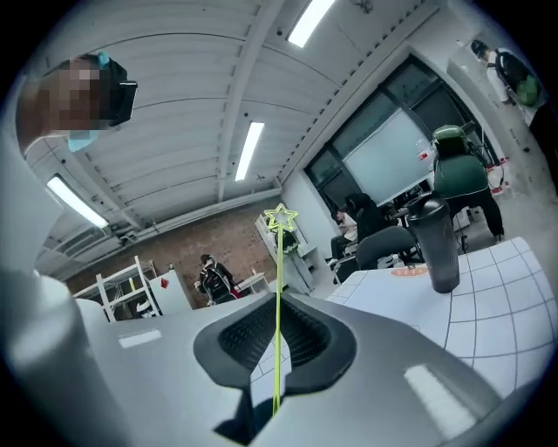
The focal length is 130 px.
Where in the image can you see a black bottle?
(434, 240)

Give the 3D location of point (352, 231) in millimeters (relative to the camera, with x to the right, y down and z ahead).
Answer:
(1445, 92, 2363)

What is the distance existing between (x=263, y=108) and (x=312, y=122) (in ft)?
4.21

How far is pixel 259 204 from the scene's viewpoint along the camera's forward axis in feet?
12.70

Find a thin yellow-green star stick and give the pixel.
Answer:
(279, 288)

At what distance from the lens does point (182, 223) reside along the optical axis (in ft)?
8.47

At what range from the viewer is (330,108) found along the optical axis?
6.484 ft

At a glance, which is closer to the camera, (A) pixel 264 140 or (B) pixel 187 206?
(A) pixel 264 140

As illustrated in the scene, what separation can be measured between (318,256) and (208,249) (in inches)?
112.04

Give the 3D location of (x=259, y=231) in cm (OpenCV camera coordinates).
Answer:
(-51.8, 12.8, 350.8)

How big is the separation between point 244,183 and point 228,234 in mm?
1395

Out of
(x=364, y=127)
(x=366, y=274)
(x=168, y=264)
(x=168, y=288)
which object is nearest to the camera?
(x=366, y=274)

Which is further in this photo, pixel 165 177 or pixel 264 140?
pixel 264 140

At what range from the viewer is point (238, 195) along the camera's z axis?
3.77 meters

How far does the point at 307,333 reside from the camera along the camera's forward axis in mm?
75

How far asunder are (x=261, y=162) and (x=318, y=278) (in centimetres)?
303.8

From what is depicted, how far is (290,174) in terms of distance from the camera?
358.2 cm

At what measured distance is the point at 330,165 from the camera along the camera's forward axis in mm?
2999

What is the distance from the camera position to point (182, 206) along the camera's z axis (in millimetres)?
2736
